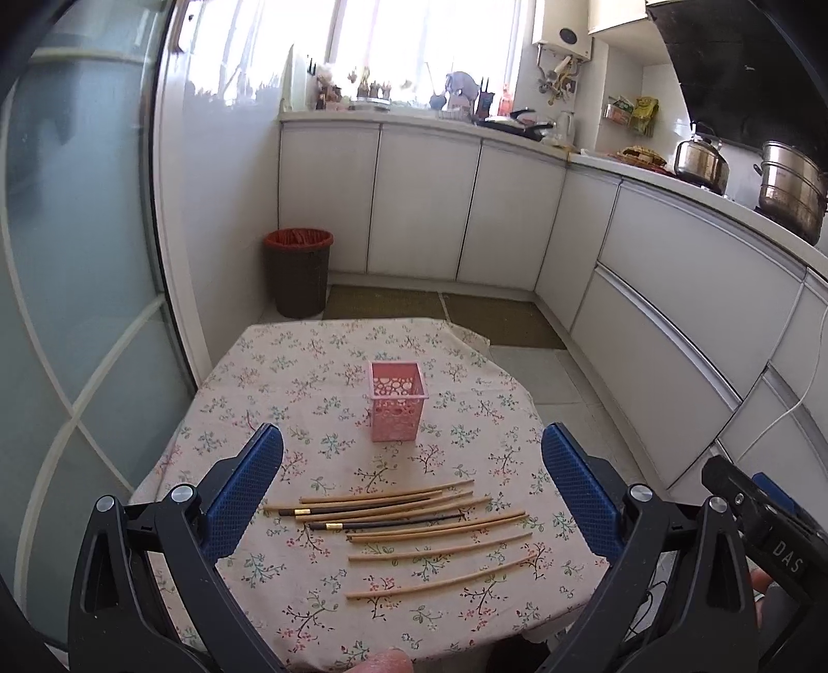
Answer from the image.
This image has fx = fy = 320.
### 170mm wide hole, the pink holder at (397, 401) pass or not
Yes.

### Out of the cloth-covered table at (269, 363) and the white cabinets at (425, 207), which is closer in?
cloth-covered table

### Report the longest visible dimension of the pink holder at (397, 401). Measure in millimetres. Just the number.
120

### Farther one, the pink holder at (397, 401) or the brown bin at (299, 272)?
brown bin

